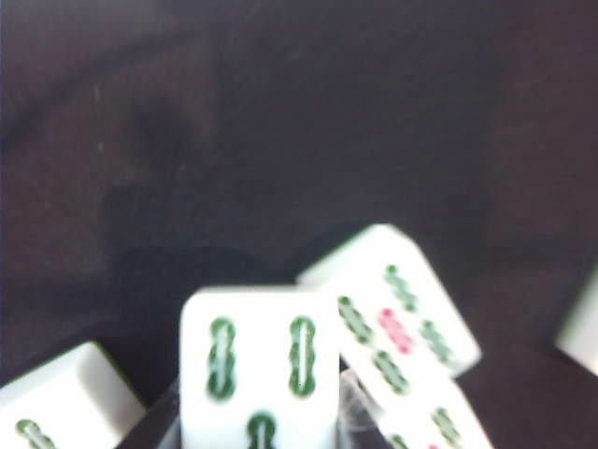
The z-distance from the camera to the surface at (x=329, y=137) is 12.8 cm.
Measured point to point, the surface at (x=107, y=315) and the surface at (x=572, y=371) are 17.1 cm apart.
Seen from the camera, of the surface at (x=25, y=199) and the surface at (x=572, y=371) the further one is the surface at (x=572, y=371).
As far as I can tell, the surface at (x=247, y=67) is 12.0 cm from the camera.
From the viewpoint of this photo, the surface at (x=13, y=137) is 11.4 cm away.
The depth of the surface at (x=107, y=315) is 13.0 cm.
The z-distance from the camera to the surface at (x=252, y=145) is 12.5 cm.
